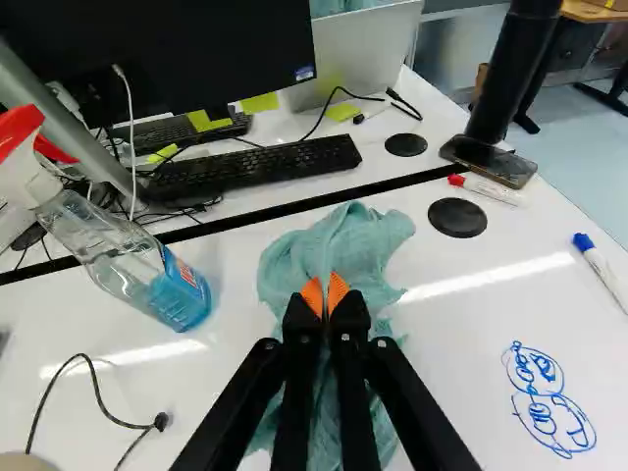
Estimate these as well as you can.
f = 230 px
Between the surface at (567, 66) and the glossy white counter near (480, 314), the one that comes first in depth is the glossy white counter near (480, 314).
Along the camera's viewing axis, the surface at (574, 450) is 20.7 cm out.
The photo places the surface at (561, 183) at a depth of 140.4 cm.
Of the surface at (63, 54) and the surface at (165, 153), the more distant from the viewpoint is the surface at (165, 153).
